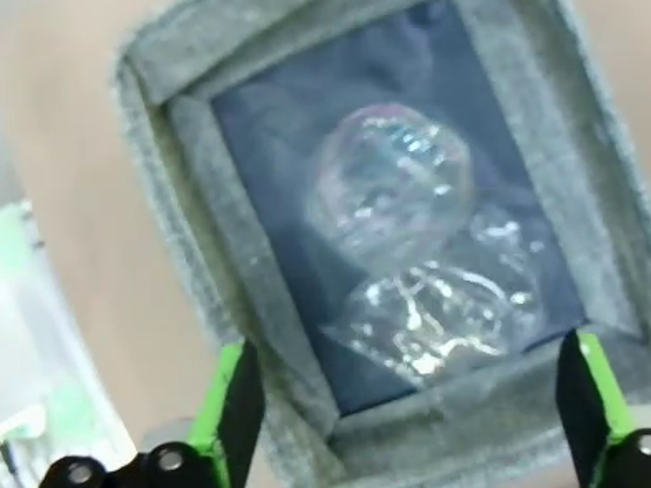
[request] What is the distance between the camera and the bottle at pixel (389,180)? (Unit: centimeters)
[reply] roughly 34.4 centimeters
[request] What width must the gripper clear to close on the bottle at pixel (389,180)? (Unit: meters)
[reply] roughly 0.093 meters
